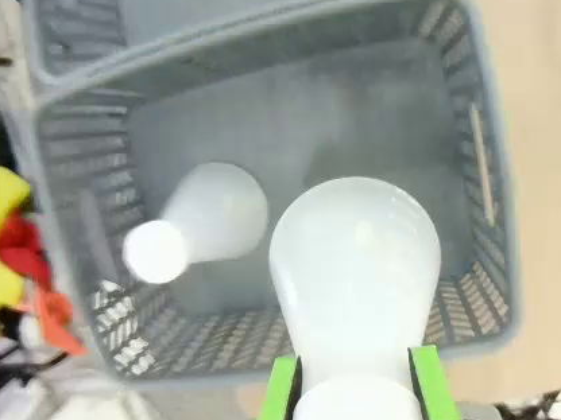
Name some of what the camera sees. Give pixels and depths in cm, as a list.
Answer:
- flask (353, 265): 18.5 cm

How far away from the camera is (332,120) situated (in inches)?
15.54

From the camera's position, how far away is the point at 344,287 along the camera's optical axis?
0.575ft

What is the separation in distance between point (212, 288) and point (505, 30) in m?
0.346

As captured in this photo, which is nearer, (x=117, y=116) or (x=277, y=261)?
(x=277, y=261)

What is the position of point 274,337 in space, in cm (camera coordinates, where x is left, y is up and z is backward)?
(0.5, -9.9, -37.3)

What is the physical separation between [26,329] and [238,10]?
136.8cm

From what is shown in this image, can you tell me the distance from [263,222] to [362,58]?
0.161m

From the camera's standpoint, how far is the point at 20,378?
1.687 meters

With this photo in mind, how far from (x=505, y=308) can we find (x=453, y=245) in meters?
0.113

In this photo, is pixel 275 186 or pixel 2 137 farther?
pixel 2 137

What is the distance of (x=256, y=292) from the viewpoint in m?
0.443

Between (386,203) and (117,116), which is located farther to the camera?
(117,116)

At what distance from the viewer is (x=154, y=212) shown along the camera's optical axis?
17.50 inches

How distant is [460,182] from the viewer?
1.251 feet

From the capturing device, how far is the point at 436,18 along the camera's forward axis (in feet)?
0.978

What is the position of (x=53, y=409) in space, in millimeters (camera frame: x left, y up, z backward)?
(894, -754, -1647)

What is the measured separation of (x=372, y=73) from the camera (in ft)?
1.245
